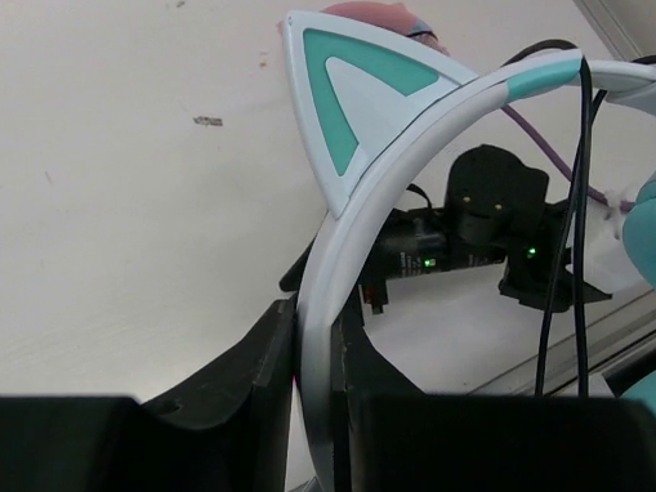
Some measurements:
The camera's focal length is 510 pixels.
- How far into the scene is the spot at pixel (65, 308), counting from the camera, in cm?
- approx. 47.8 cm
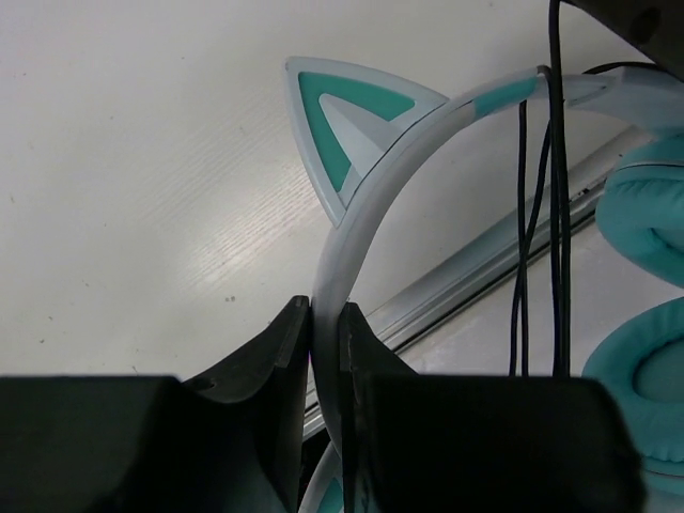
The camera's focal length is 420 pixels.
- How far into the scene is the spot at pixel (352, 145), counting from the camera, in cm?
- approx. 12.4 cm
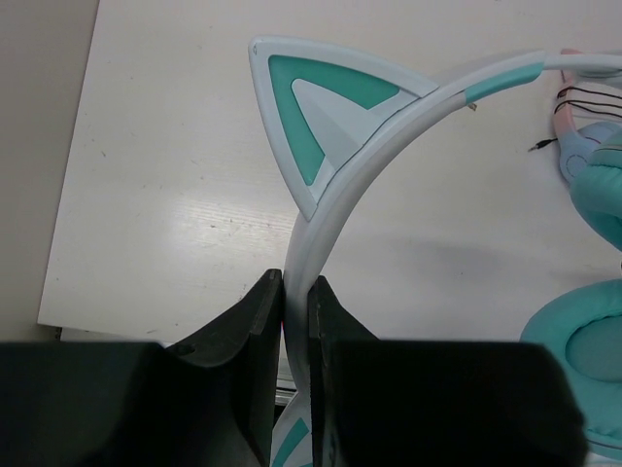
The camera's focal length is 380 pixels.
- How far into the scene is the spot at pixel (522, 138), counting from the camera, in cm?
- approx. 53.5 cm
